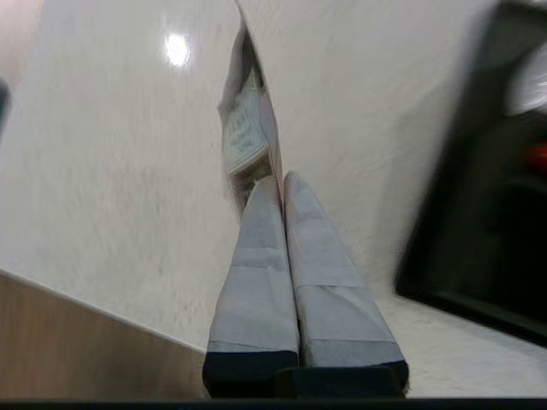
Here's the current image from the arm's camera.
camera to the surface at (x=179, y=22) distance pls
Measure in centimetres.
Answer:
32.1 centimetres
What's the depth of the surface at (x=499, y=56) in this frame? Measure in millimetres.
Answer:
311 millimetres
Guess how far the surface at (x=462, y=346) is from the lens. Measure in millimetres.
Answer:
306 millimetres
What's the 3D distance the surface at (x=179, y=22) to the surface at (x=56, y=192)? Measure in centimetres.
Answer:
18.9 centimetres
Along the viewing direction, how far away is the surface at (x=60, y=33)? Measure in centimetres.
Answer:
32.5 centimetres
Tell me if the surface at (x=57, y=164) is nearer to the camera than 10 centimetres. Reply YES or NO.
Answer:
NO
